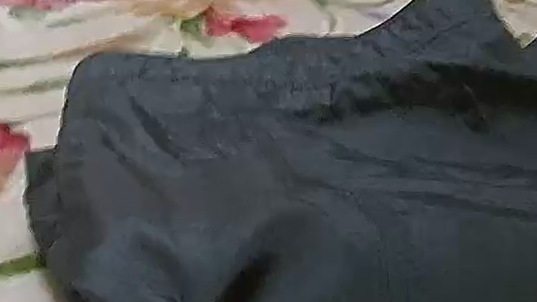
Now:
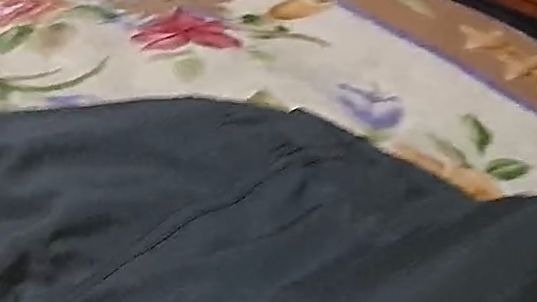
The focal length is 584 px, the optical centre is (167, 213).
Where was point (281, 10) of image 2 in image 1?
out of view
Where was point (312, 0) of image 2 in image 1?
out of view
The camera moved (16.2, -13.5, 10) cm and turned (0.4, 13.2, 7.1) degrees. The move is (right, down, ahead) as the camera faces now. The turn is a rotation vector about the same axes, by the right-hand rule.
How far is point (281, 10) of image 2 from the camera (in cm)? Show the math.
In image 1: out of view, so can't triangulate
Depth by eye ≈ 75.0 cm
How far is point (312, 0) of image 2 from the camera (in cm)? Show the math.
In image 1: out of view, so can't triangulate
Depth by eye ≈ 74.6 cm
